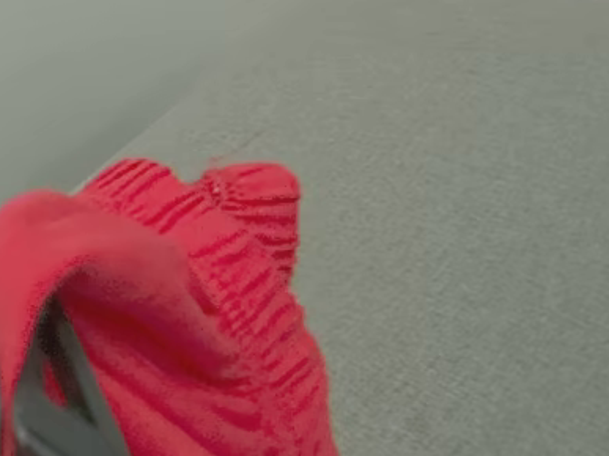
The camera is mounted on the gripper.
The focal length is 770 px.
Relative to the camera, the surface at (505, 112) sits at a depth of 56.9 cm.
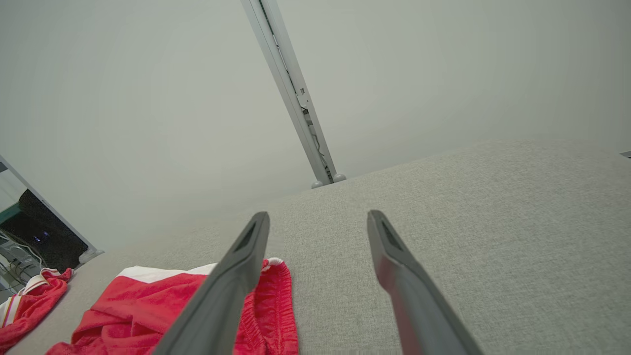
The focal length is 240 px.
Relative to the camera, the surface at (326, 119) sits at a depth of 64.1 cm.
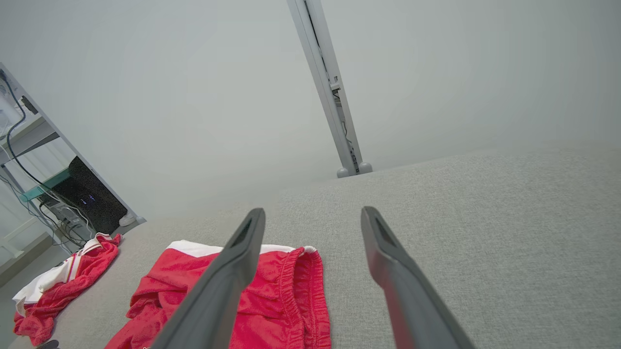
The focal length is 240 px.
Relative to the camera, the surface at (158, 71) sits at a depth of 65.8 cm.
